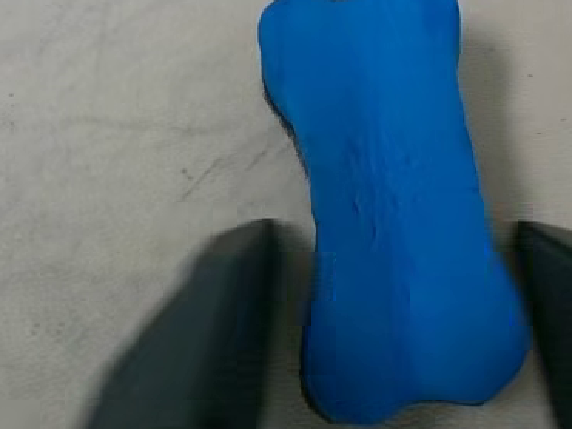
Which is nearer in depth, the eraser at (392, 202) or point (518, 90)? the eraser at (392, 202)
